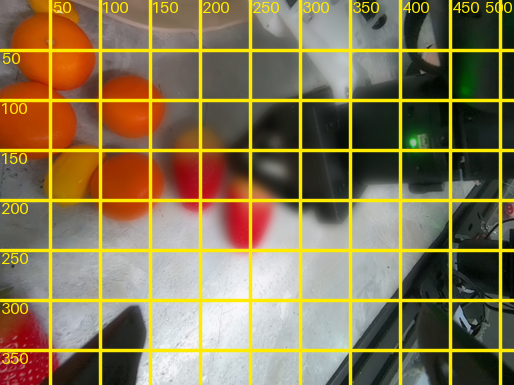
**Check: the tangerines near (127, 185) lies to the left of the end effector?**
Yes.

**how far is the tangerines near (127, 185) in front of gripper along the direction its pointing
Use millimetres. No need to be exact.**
91

